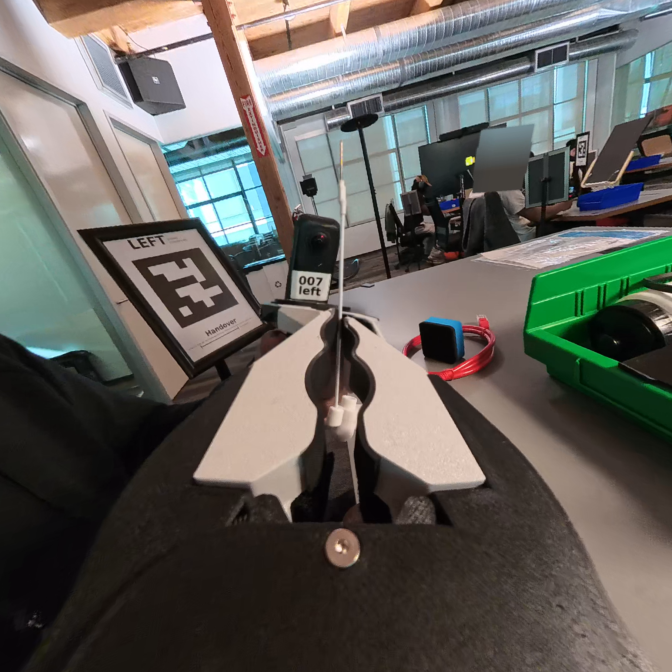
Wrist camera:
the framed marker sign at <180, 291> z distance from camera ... 0.60 metres.
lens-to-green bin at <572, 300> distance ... 0.28 metres.
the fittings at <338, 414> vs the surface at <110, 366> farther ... The surface at <110, 366>.
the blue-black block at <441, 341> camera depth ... 0.36 metres.
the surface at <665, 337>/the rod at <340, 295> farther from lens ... The surface at <665, 337>.
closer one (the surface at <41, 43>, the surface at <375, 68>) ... The surface at <41, 43>.
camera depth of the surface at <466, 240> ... 2.41 metres.
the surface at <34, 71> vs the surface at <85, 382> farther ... The surface at <34, 71>.
